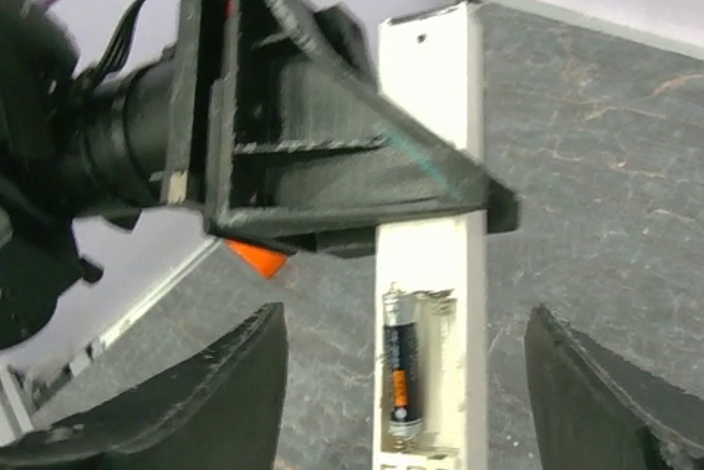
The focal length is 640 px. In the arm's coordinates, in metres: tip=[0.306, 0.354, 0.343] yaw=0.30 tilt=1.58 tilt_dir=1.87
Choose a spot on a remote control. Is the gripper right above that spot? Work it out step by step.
Remote control: pixel (458, 329)
Going straight down, the gripper lands at: (453, 391)
Error right in the picture ≈ 0.005 m
Error up in the picture ≈ 0.015 m
Picture right, in the arm's axes = (cos(yaw), sin(yaw)) = (cos(0.30), sin(0.30)) = (0.955, 0.296)
Picture up, in the arm's axes = (-sin(yaw), cos(yaw)) = (-0.296, 0.955)
Move = error right * picture right + error up * picture up = 0.005 * (0.955, 0.296) + 0.015 * (-0.296, 0.955) = (0.000, 0.016) m
Target = tip + move = (0.306, 0.354) + (0.000, 0.016) = (0.306, 0.370) m
Distance to move = sqrt(0.000^2 + 0.016^2) = 0.016 m
Lined up (within 0.02 m)? 0.016 < 0.02, so yes
